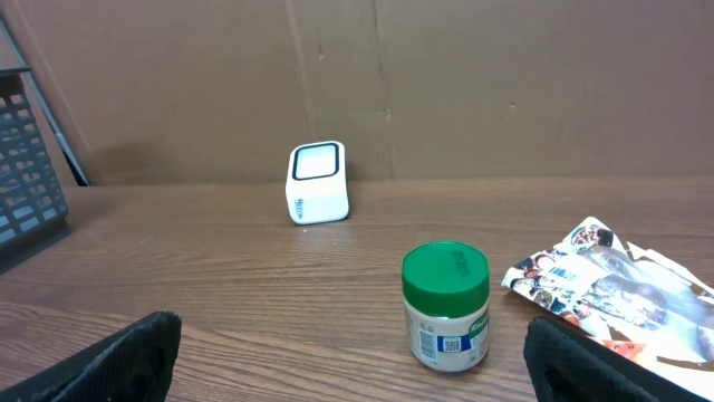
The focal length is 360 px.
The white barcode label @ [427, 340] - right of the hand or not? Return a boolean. True
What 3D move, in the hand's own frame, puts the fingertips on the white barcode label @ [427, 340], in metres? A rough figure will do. right 0.06, then down 0.14, then forward 0.13
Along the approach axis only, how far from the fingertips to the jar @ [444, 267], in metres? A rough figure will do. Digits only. 0.16
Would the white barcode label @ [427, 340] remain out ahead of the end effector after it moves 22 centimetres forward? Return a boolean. False
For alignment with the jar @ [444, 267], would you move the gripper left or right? right
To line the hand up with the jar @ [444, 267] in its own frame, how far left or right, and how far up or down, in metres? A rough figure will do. right 0.07, then down 0.09
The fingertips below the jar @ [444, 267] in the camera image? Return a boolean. True
